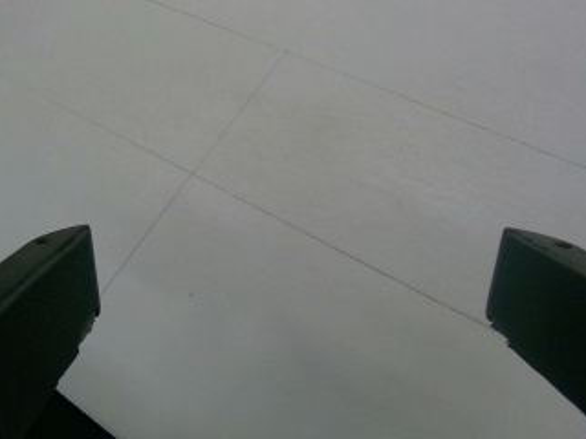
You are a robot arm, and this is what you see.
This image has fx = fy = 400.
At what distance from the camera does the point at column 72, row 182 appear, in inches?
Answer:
roughly 7.5 in
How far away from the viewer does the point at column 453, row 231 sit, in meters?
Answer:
roughly 0.184 m
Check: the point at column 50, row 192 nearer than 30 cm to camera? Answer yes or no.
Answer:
yes
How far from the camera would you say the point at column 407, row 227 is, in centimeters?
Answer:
roughly 18.4 cm
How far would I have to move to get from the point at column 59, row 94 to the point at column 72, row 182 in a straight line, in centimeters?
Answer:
roughly 6.1 cm
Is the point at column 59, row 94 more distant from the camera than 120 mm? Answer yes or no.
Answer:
yes
